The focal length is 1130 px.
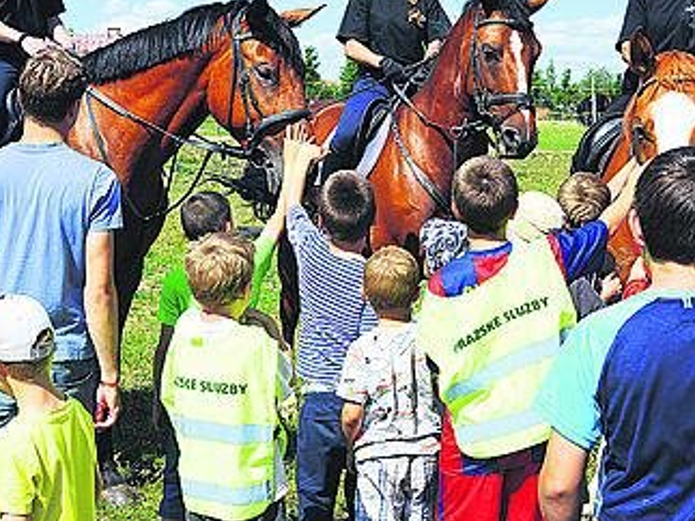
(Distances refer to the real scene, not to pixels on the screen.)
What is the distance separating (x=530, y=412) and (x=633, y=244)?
8.16 ft

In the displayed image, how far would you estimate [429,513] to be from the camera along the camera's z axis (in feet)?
15.6

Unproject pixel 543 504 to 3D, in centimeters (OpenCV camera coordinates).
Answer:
(50, 63, 291)

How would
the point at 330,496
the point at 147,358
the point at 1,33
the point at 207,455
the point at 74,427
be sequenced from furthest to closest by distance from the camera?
the point at 147,358
the point at 1,33
the point at 330,496
the point at 207,455
the point at 74,427

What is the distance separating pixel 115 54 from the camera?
22.1 feet

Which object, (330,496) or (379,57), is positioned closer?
(330,496)

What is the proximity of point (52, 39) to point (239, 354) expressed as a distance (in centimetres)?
367

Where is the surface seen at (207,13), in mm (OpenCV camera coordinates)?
(-840, -1479, 6730)

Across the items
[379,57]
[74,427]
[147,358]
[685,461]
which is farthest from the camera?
[147,358]

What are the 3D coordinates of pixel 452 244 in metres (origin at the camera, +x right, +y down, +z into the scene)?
(0.51, -0.08, 5.47)

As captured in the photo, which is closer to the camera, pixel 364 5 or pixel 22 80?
pixel 22 80

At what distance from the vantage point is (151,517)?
21.2ft

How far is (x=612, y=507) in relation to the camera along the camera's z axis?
277 cm

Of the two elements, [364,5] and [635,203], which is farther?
[364,5]

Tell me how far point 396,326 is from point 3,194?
1.63 meters

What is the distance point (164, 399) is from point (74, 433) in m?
0.81

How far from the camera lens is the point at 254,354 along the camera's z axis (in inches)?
165

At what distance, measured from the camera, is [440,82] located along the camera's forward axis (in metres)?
7.03

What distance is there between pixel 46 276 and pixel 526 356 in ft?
6.09

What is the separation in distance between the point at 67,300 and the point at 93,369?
0.35 m

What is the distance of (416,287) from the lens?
454 cm

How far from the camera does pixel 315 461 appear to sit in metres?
5.01

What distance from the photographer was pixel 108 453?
22.2ft
